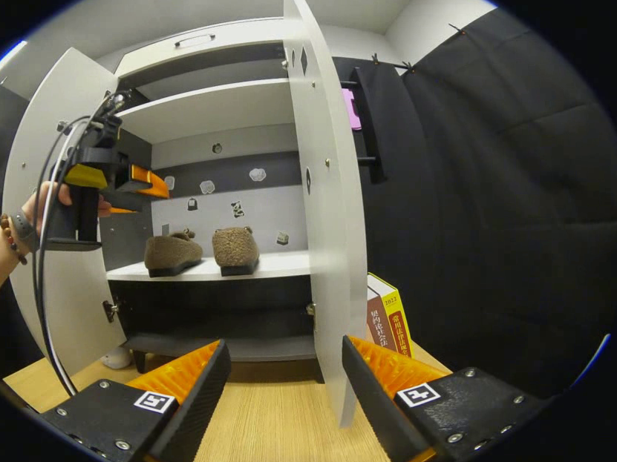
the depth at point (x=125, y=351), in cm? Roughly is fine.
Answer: About 44 cm.
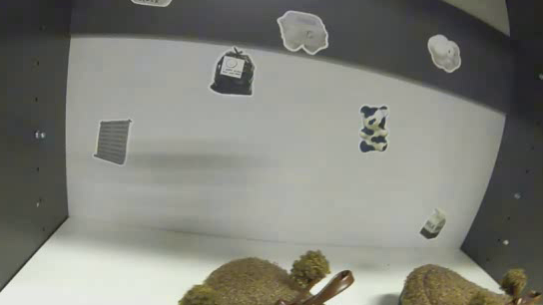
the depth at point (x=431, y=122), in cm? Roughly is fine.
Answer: About 32 cm.
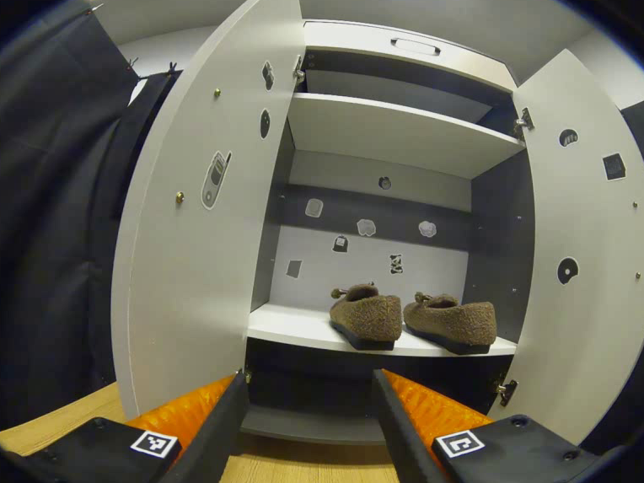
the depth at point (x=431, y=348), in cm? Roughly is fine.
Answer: About 37 cm.
